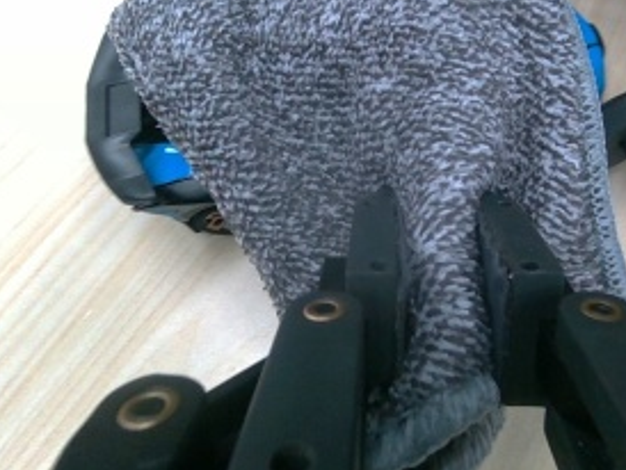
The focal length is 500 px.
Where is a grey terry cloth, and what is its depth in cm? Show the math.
Pixel: (355, 60)
Edges: (254, 261), (587, 60)
Span in the image = √((587 − 254)² + (261 − 60)²) = 389 px
Real span ≈ 8.3 cm
Distance from the camera = focal length × real span ÷ span in the image = 500 × 8.3 ÷ 389 = 10.7 cm
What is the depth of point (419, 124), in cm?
10.6
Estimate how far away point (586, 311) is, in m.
0.071
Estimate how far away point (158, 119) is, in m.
0.117
